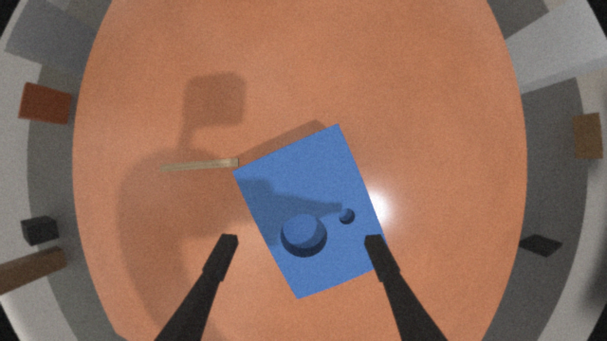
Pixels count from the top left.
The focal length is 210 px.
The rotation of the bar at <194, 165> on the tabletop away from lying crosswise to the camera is 3°.
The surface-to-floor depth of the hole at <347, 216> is 1.2 centimetres.
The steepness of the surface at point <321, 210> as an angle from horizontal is 0°.
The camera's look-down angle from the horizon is 88°.
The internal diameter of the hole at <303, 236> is 3.7 centimetres.
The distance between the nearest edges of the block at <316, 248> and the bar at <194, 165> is 0.8 centimetres.
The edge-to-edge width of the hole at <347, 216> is 1.3 centimetres.
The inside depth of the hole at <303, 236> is 2.0 centimetres.
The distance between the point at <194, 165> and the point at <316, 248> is 14.5 centimetres.
